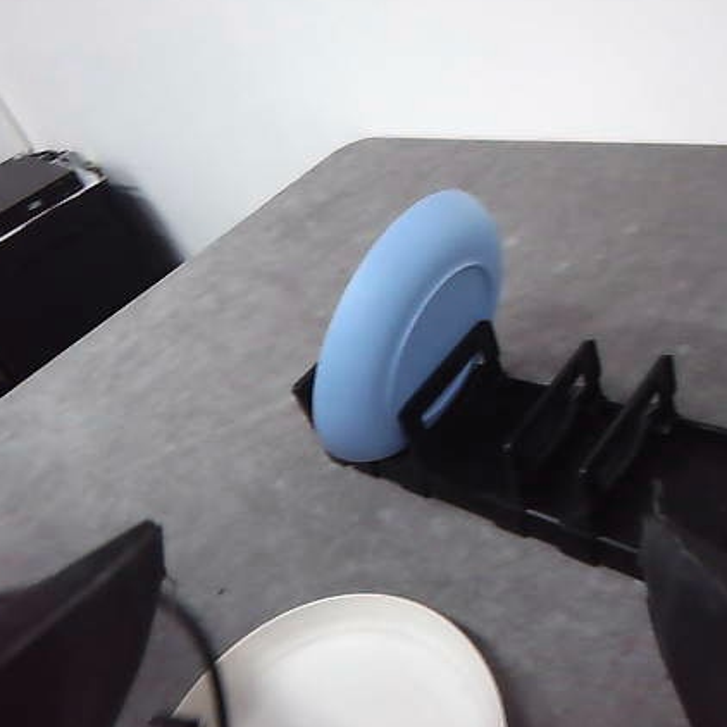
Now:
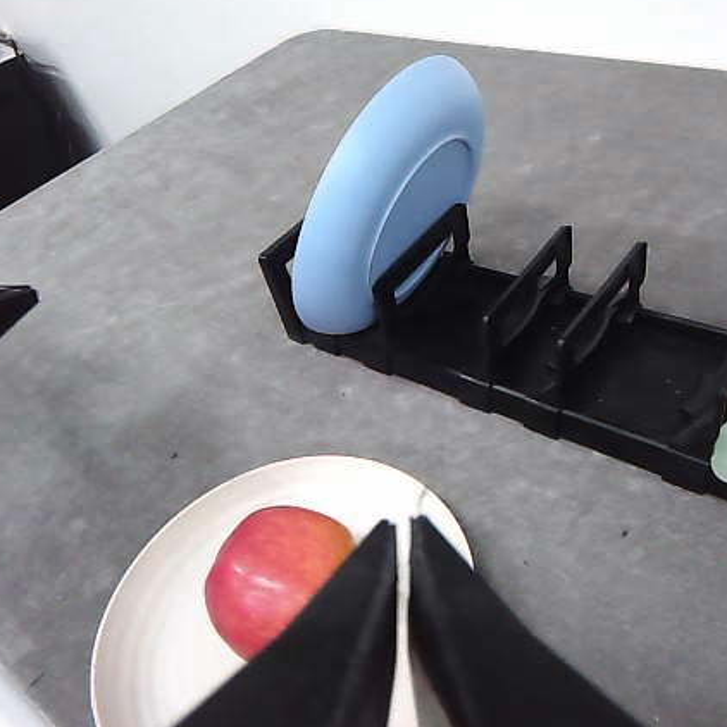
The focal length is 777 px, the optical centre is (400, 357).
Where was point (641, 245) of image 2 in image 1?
[665, 358]
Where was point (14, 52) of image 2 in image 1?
[99, 178]
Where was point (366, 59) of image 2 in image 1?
[407, 165]
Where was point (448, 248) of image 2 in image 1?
[480, 362]
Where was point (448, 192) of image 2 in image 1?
[469, 313]
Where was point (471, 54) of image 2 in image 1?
[506, 150]
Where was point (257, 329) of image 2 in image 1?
[302, 452]
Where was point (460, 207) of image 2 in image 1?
[484, 325]
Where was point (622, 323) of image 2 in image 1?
[659, 434]
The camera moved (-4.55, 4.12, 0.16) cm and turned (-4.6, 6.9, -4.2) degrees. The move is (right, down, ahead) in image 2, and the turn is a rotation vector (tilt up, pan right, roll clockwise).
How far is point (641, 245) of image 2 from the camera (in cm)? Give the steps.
Match in image 1: (665, 358)
Lens distortion: small
Corrected for the turn = (665, 358) rotated by (4.6, -6.9, 4.2) degrees = (566, 312)
Disparity in x = 566 - 641 = -75 px
Pixels from centre = 566 - 400 = 166 px
Depth = (focal length * move right - pixels from centre * move ahead) / disparity = (777 * (-4.55) - 166 * 0.16) / (-75) = (-3535.35 - 26.56) / (-75) = -3561.91 / (-75) = 47.5 cm
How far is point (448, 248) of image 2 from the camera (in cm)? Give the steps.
Match in image 1: (480, 362)
Lens distortion: small
Corrected for the turn = (480, 362) rotated by (4.6, -6.9, 4.2) degrees = (388, 302)
Disparity in x = 388 - 448 = -60 px
Pixels from centre = 388 - 400 = -12 px
Depth = (focal length * move right - pixels from centre * move ahead) / disparity = (777 * (-4.55) - (-12) * 0.16) / (-60) = (-3535.35 - (-1.92)) / (-60) = -3533.43 / (-60) = 58.9 cm
